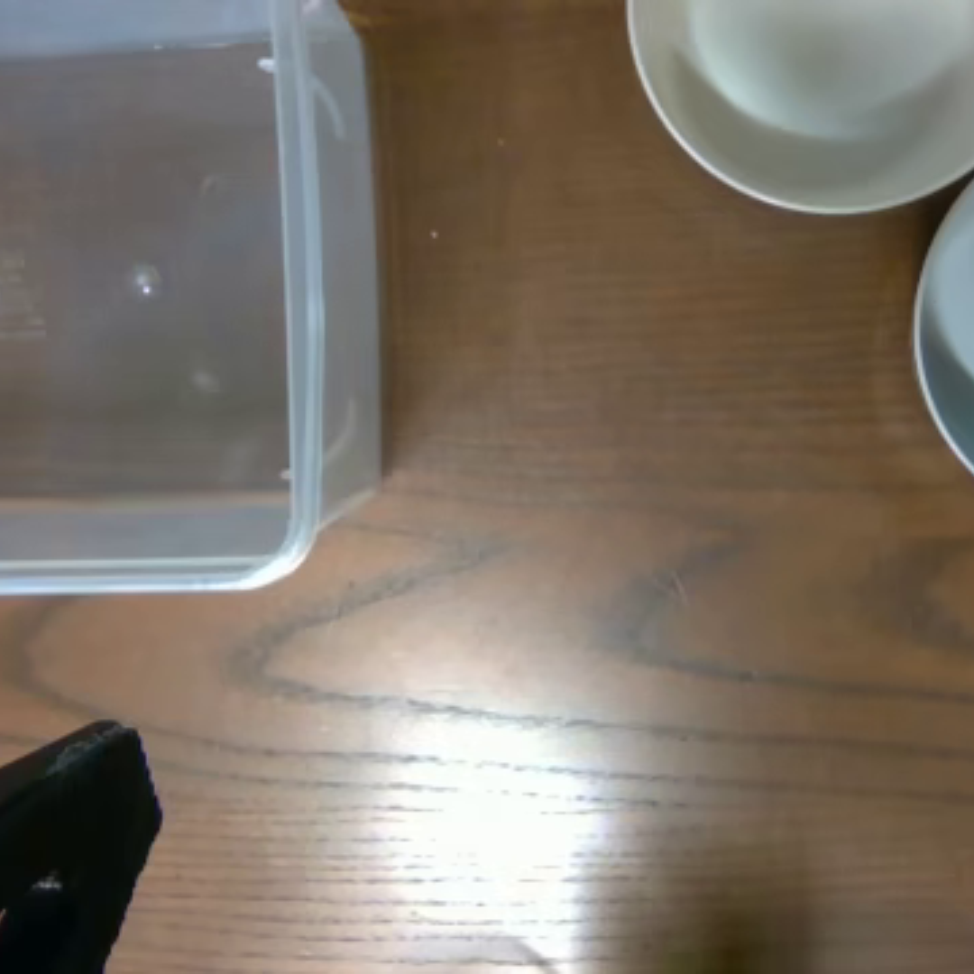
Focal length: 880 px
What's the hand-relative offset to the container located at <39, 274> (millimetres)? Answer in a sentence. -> The TCP reaches the container located at <39, 274> after a tool-frame translation of 190 mm to the left, 9 mm up and 246 mm forward.
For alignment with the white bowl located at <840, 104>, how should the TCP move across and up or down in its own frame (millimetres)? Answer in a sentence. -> Aligning the claw with the white bowl located at <840, 104> in the gripper's own frame takes 91 mm to the right and 65 mm up.
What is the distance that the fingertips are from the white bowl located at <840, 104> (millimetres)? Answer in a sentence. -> The white bowl located at <840, 104> lies roughly 265 mm from the fingertips.
